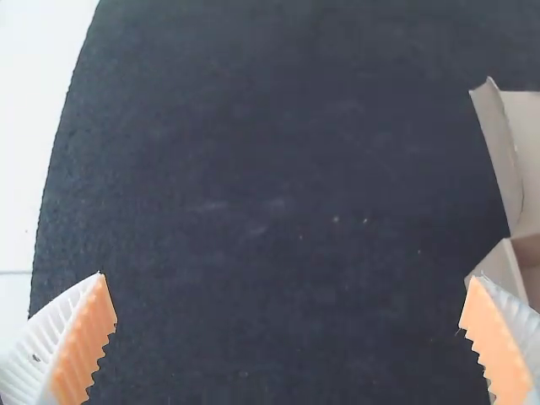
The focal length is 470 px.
distance the spot at pixel [528, 130] and the spot at pixel [372, 99]
Measure in inches. Return JSON.
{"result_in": 7.3}
Give the depth of the spot at pixel [493, 154] relative to the camera. Measure in inches. Return JSON.
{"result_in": 12.7}
Looking at this photo, what's the depth of the spot at pixel [528, 130] (inches)? Return JSON.
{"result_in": 13.5}
